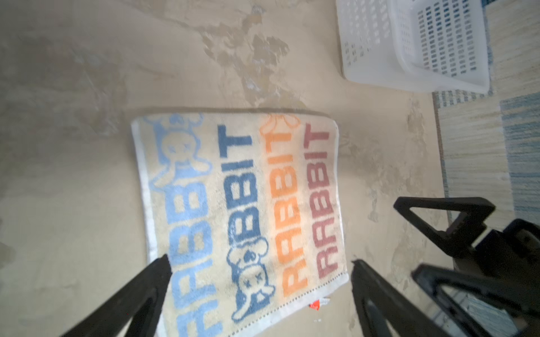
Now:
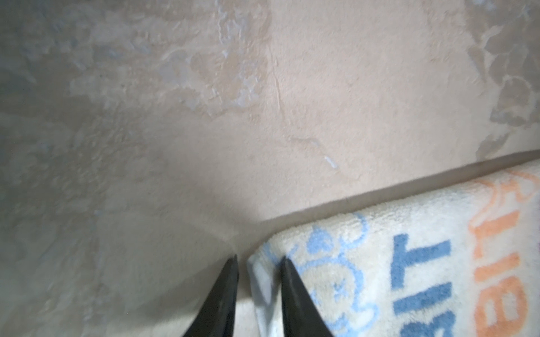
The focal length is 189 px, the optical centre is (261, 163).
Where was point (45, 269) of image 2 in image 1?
out of view
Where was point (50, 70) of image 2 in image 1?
out of view
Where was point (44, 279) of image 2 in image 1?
out of view
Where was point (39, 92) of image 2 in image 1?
out of view
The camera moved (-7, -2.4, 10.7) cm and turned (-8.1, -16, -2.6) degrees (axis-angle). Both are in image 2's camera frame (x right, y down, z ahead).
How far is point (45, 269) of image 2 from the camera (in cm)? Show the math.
Same point in image 1: out of view, so can't triangulate
Depth by eye ≈ 8.1 cm
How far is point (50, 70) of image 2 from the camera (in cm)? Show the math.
Same point in image 1: out of view, so can't triangulate
Depth by eye ≈ 7.7 cm
